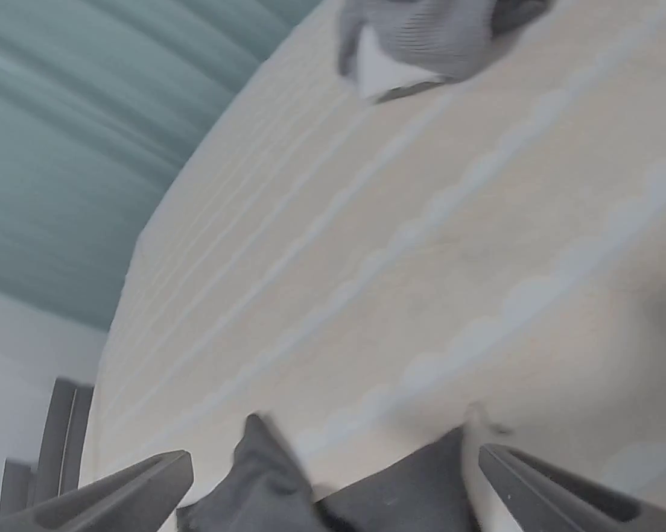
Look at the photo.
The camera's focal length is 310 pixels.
Find the distance between the spot at pixel 440,204 and the camera. (Unit: mm) Just the number. 181
Determine whether the spot at pixel 66,412 is positioned at a distance of less than 800 mm from the camera. Write 1 for yes and 0 for no. 0
Is the spot at pixel 224,471 less than 500 mm away from where the picture was taken? Write 1 for yes and 0 for no. 1
Which of the spot at pixel 566,367 and the spot at pixel 298,329 is at the front, depth-wise? spot at pixel 566,367
Give me the depth of the spot at pixel 371,325. (Unit: mm) Just the number. 178
